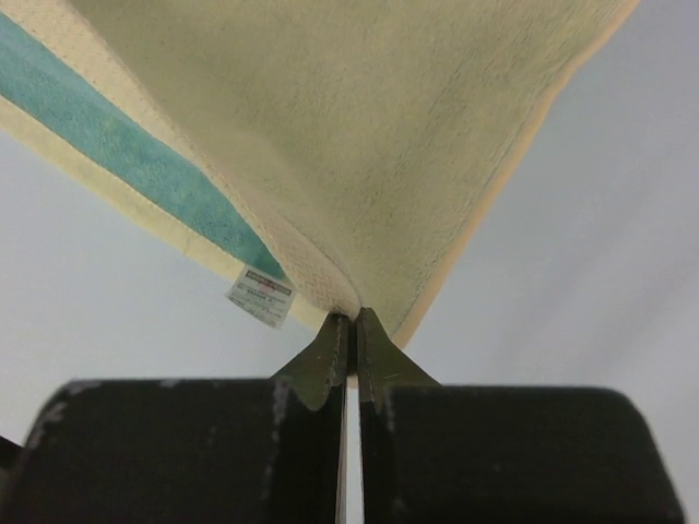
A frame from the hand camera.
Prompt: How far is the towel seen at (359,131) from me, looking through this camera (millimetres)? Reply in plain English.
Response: In camera coordinates, the towel seen at (359,131) has a depth of 202 mm.

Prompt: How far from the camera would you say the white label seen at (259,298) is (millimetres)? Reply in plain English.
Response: Seen from the camera, the white label seen at (259,298) lies at a depth of 218 mm.

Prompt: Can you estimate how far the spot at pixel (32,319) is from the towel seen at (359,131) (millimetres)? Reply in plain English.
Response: The distance from the towel seen at (359,131) to the spot at pixel (32,319) is 227 mm.

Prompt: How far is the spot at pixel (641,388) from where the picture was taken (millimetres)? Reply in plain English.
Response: The camera sees the spot at pixel (641,388) at a depth of 251 mm.

